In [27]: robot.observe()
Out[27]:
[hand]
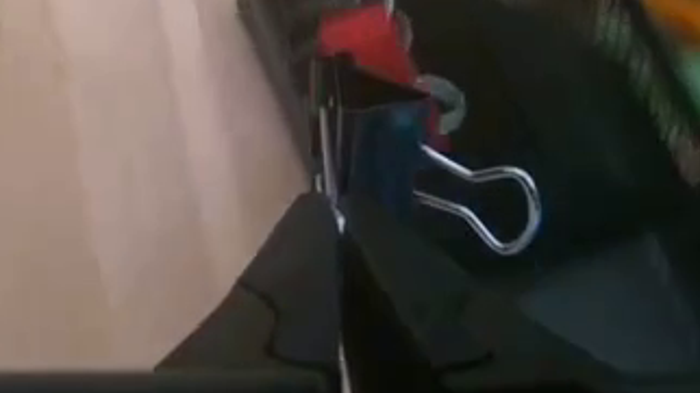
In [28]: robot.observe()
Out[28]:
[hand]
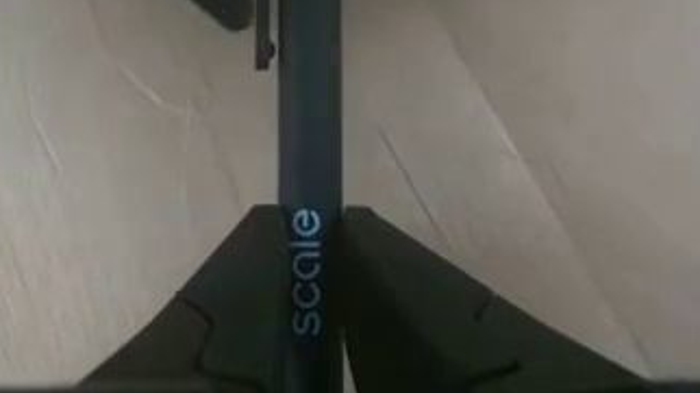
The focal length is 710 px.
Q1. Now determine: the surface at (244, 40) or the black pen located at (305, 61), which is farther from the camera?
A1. The surface at (244, 40).

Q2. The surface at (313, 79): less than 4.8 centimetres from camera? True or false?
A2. False.

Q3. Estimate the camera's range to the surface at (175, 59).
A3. 13.2 centimetres.

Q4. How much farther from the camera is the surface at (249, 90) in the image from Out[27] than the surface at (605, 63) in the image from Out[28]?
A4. 9.7 centimetres.

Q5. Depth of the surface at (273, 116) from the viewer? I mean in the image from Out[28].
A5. 12.7 centimetres.

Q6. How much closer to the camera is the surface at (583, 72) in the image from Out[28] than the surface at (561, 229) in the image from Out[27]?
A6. 9.8 centimetres.

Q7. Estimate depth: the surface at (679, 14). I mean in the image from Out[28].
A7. 11.6 centimetres.

